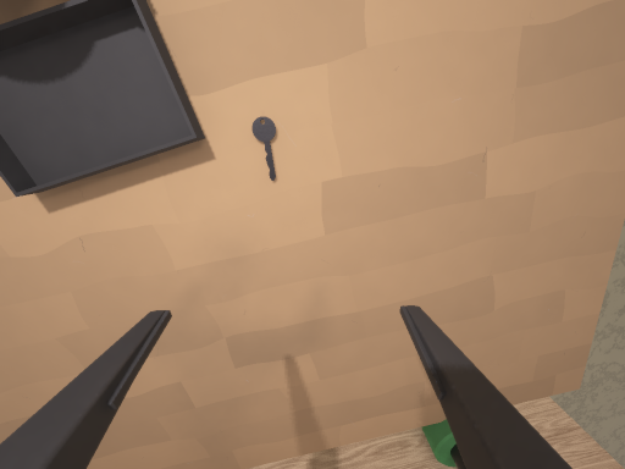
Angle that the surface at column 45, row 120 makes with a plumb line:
90 degrees
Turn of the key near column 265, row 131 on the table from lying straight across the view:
74 degrees
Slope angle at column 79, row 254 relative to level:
0 degrees
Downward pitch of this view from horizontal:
69 degrees
